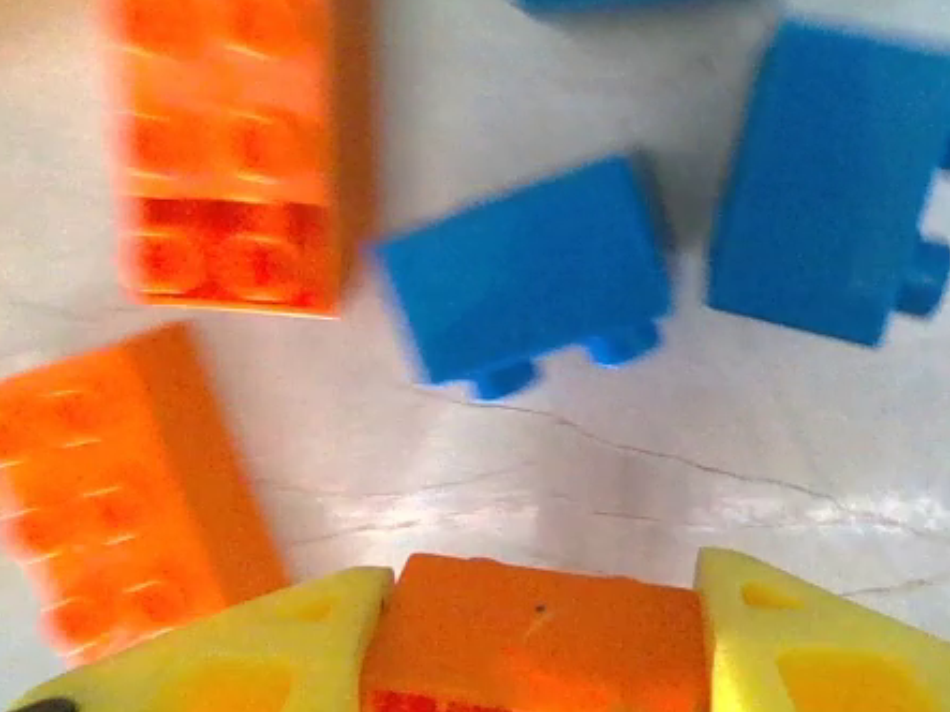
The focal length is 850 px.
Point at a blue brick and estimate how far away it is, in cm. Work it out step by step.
Location: (856, 116)
Endpoints: (809, 329), (896, 43)
Apparent size = √((896 − 809)² + (329 − 43)²) = 299 px
Physical size ≈ 3.0 cm
Distance = focal length × physical size / apparent size = 850 × 3.0 / 299 = 8.5 cm
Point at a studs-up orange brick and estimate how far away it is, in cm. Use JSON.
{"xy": [131, 517], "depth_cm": 13.0}
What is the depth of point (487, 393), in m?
0.105
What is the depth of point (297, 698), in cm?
6.4
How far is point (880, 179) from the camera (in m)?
0.086
